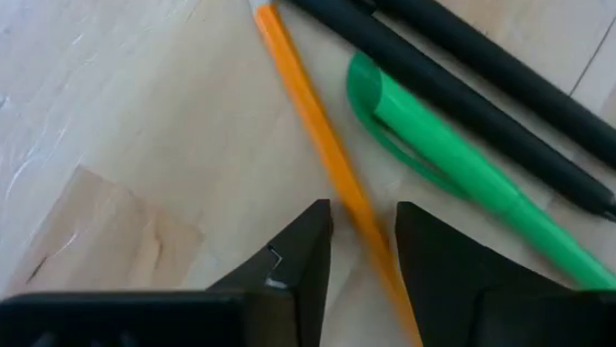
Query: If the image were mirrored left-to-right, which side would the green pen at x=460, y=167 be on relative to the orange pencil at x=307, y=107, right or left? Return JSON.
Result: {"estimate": "left"}
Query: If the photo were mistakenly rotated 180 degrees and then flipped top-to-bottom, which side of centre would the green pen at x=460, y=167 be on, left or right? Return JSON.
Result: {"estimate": "left"}
